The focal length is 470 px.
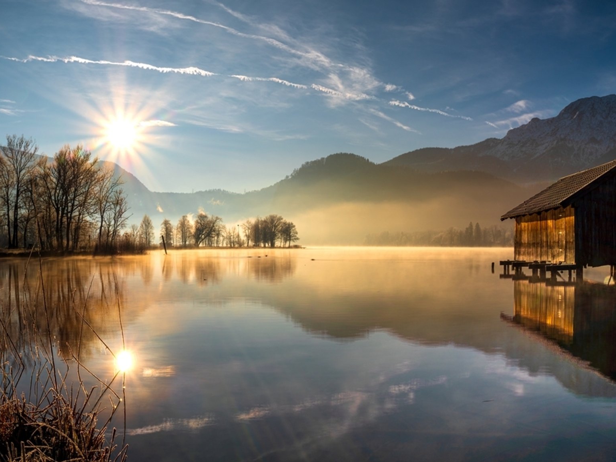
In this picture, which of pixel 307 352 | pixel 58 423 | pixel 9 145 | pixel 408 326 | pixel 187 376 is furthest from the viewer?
pixel 9 145

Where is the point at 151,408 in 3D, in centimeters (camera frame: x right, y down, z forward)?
(-194, 220, 570)

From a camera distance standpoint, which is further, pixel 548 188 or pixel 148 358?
pixel 548 188

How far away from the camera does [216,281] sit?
23.1m

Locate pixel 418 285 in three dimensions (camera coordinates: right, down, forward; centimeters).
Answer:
(517, 259, 2250)

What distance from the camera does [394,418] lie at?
556 cm

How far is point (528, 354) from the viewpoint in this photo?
892 cm

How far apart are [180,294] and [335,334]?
29.7 feet

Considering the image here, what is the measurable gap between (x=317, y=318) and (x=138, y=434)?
306 inches

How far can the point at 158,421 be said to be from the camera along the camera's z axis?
531 cm

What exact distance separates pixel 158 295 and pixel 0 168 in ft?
123

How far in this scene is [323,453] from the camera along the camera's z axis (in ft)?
15.2

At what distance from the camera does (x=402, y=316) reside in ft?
42.6

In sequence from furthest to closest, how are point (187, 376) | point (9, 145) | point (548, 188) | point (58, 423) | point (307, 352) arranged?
point (9, 145) > point (548, 188) > point (307, 352) > point (187, 376) > point (58, 423)

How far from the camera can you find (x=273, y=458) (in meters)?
4.53

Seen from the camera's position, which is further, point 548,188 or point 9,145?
point 9,145

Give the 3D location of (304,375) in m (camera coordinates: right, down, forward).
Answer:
(-0.06, 2.22, 7.23)

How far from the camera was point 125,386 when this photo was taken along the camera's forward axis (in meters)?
6.58

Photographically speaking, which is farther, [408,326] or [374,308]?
[374,308]

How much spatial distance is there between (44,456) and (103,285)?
1742 centimetres

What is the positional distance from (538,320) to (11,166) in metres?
48.6

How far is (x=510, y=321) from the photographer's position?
12.6 meters

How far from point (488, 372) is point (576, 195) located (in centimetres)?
2141
